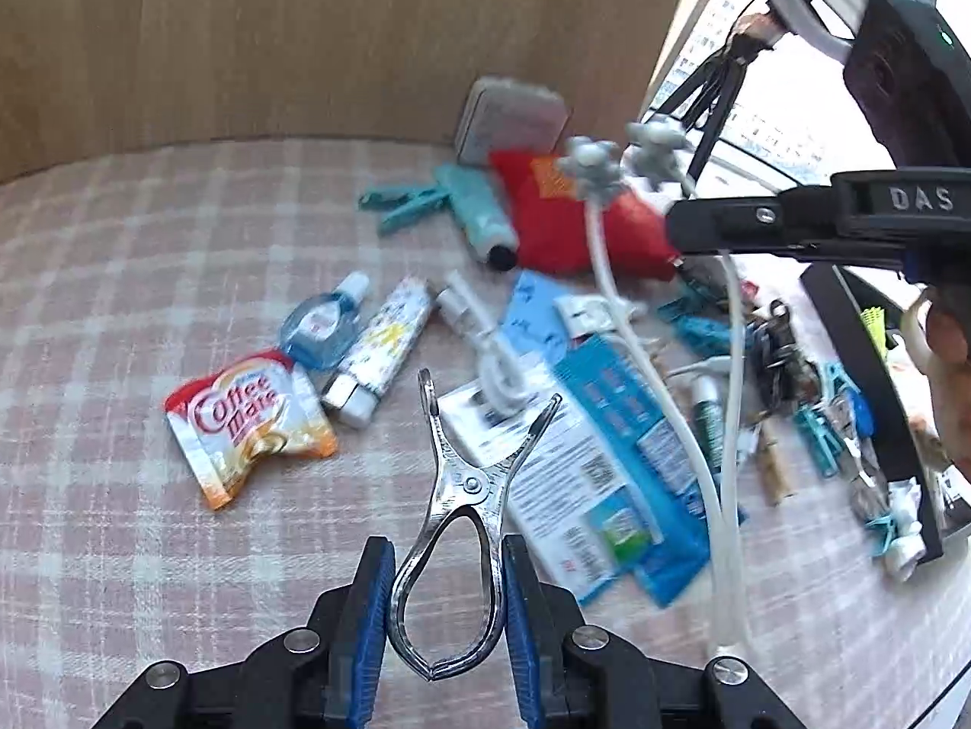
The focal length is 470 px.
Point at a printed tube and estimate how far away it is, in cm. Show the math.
Location: (382, 349)
Endpoints: (358, 337), (403, 363)
Size in pixels = sqrt((403 - 358)^2 + (363 - 337)^2) = 52 px
True size ≈ 2.2 cm
Distance = focal length * true size / size in pixels = 470 * 2.2 / 52 = 19.9 cm
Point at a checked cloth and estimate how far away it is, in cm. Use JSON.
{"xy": [74, 338], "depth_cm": 16.9}
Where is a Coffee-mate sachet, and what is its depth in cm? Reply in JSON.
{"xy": [249, 422], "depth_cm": 16.7}
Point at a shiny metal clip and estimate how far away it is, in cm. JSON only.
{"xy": [459, 502], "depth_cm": 15.0}
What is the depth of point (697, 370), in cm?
24.0
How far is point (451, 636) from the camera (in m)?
0.159
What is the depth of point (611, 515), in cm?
18.7
